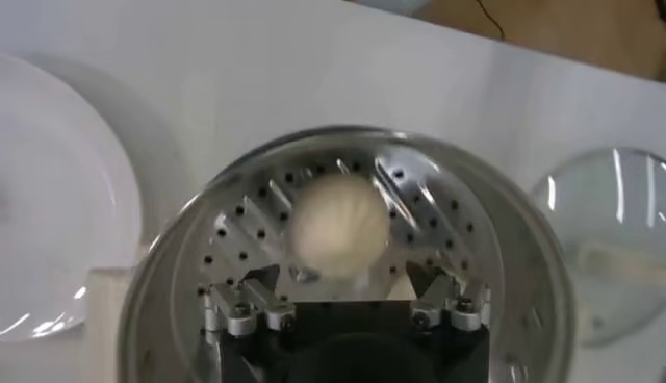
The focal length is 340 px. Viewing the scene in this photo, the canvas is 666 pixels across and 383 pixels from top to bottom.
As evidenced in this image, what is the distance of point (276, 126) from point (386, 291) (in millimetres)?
225

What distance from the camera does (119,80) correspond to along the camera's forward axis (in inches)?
14.48

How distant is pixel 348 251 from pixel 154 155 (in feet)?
0.932

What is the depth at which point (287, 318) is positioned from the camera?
0.513 feet

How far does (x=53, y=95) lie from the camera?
345 mm

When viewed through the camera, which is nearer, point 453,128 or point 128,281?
point 128,281

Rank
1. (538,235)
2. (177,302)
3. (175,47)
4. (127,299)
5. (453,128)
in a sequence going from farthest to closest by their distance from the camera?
1. (453,128)
2. (175,47)
3. (177,302)
4. (538,235)
5. (127,299)

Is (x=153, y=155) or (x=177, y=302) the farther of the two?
(x=153, y=155)

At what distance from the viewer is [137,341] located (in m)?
0.215

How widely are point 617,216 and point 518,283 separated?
1.026 ft

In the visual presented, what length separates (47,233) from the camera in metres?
0.390

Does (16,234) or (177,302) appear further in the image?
(16,234)

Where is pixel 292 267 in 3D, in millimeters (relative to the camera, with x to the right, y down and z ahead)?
(-34, 56, 274)

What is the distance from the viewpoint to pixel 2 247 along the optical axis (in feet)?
1.276

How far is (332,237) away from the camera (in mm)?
222

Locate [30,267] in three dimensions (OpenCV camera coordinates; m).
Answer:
(-0.356, 0.082, 0.396)

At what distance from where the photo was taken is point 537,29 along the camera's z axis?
103.5cm

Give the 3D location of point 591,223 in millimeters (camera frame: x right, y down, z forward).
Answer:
(343, 34, 454)

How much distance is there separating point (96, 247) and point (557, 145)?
573mm

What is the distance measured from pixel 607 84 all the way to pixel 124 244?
0.601 metres

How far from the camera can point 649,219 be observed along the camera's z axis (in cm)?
45.8

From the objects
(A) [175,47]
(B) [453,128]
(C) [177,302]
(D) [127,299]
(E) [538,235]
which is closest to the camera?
(D) [127,299]

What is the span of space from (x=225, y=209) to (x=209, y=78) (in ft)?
0.629
